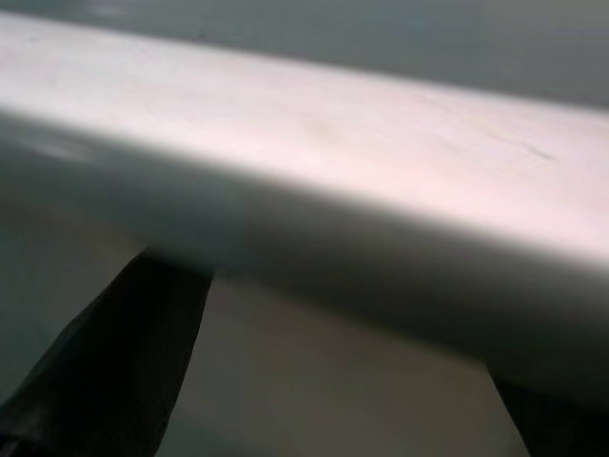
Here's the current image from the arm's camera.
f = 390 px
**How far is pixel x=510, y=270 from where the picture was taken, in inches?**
2.5 inches

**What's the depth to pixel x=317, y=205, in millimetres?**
71 millimetres

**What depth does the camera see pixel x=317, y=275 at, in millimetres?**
74 millimetres

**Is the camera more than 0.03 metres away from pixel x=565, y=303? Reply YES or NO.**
YES

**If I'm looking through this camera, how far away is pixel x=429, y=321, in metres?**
0.071 metres

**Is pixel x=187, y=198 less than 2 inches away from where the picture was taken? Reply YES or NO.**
NO

